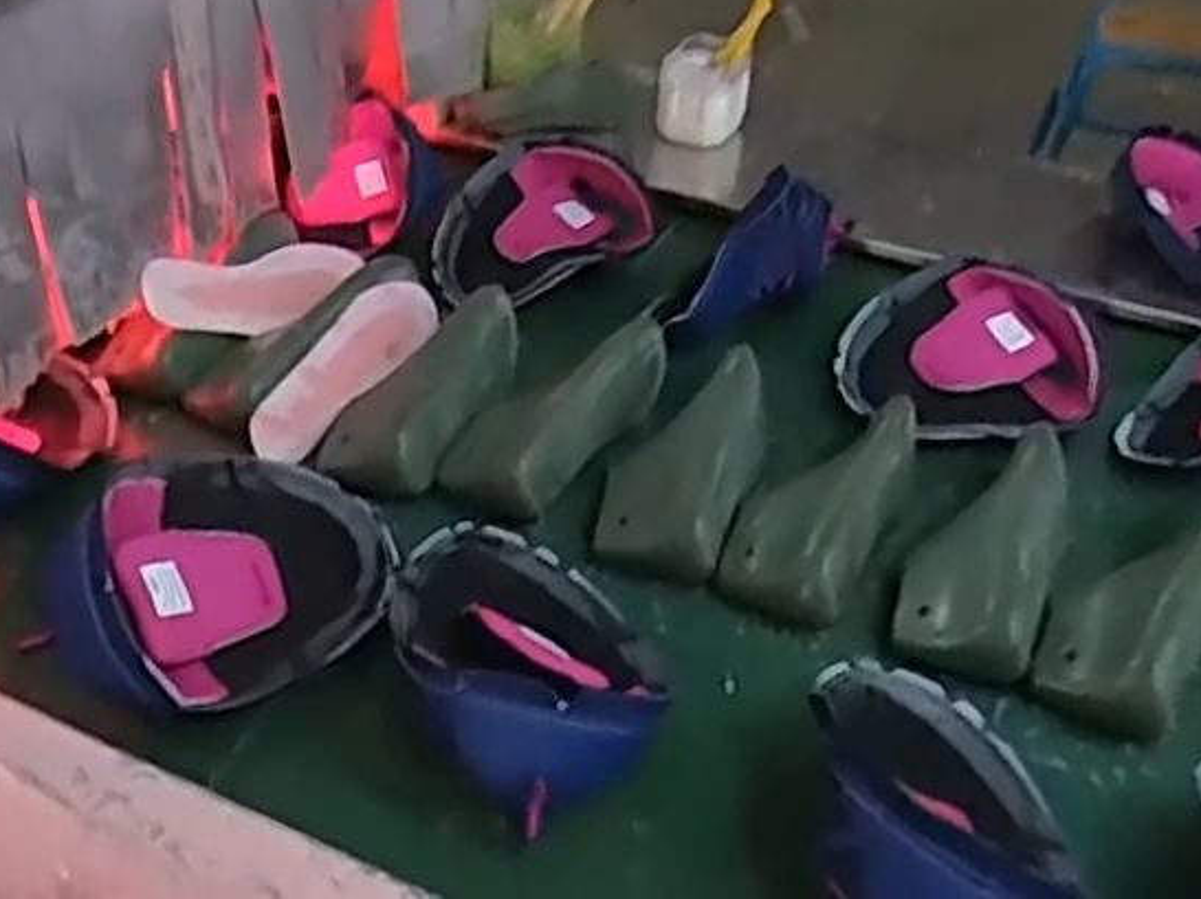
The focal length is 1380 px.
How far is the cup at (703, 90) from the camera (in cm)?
141.5
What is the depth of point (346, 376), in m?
1.06
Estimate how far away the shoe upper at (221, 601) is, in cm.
85.6
